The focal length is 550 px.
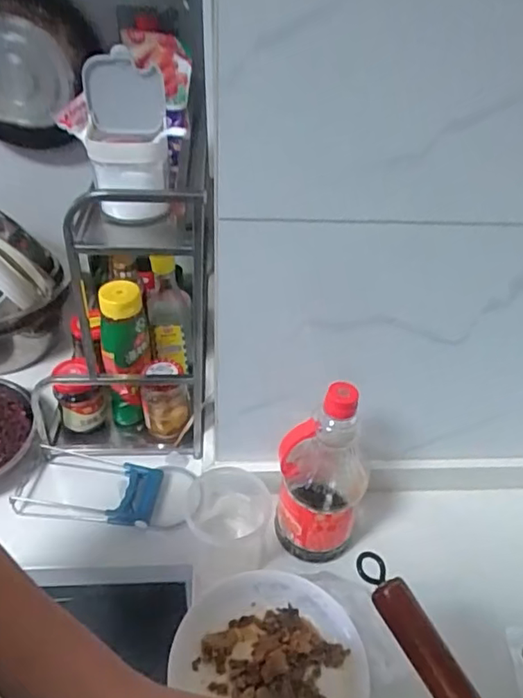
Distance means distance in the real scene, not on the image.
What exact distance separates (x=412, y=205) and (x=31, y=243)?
0.61 meters

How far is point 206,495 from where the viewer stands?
75.2 centimetres

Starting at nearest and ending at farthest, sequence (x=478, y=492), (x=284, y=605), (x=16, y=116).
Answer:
(x=284, y=605) < (x=478, y=492) < (x=16, y=116)

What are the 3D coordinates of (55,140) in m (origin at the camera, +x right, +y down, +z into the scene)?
(-0.326, -0.331, 0.867)

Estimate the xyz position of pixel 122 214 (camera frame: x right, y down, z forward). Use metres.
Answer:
(-0.157, -0.152, 0.618)

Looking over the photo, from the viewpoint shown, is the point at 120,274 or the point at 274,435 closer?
the point at 274,435

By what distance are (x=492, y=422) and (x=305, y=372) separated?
0.27m

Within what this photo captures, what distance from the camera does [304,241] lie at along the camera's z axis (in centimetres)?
52.3

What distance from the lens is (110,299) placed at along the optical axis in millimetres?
707

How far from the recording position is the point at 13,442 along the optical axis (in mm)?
766

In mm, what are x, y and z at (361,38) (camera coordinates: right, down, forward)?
(59, -184, 325)

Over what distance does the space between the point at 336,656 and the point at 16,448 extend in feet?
1.61

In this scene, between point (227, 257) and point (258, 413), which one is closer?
point (227, 257)

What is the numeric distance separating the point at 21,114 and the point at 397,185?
0.65m

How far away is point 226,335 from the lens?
2.083 ft

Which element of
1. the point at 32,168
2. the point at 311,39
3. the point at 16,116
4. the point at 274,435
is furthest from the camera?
the point at 32,168

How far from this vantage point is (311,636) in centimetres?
61.0

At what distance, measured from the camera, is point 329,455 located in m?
0.71

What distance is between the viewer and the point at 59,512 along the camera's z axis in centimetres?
72.4

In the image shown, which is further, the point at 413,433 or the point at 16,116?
the point at 16,116

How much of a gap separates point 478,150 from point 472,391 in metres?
0.31

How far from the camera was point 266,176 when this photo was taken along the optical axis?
52.2cm

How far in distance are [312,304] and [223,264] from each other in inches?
4.11
